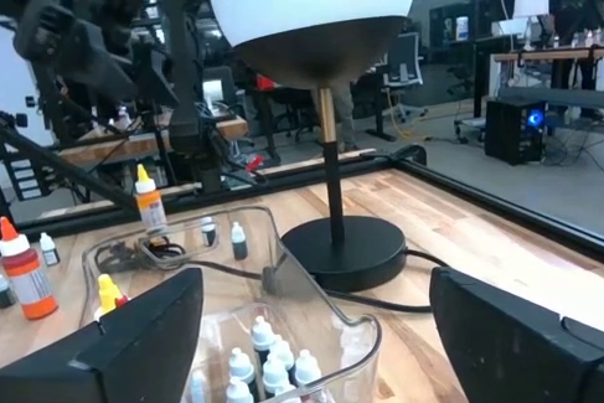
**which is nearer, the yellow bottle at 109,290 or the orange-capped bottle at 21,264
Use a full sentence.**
The yellow bottle at 109,290 and the orange-capped bottle at 21,264 differ in depth, and the closer of them is the yellow bottle.

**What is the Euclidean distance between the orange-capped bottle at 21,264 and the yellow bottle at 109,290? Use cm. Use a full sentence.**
The direct distance between the orange-capped bottle at 21,264 and the yellow bottle at 109,290 works out to 24.9 cm.

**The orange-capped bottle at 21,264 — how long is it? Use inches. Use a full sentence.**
The estimated length of the orange-capped bottle at 21,264 is 4.8 in.

